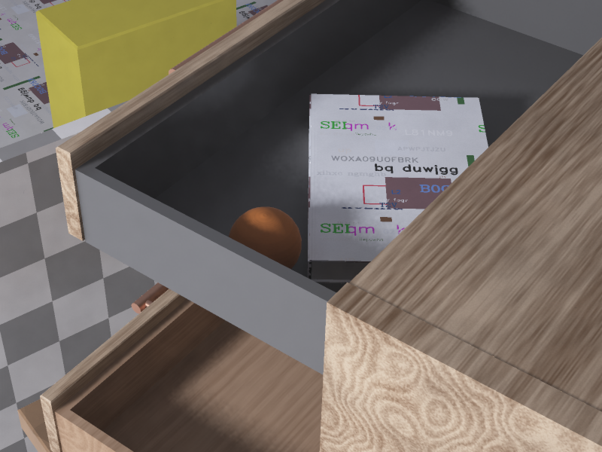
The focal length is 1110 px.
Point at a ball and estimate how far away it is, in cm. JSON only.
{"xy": [269, 234], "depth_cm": 62.3}
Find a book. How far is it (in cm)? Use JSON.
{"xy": [379, 171], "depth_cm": 70.3}
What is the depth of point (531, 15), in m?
0.857
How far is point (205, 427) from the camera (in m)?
0.897
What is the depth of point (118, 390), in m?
0.887
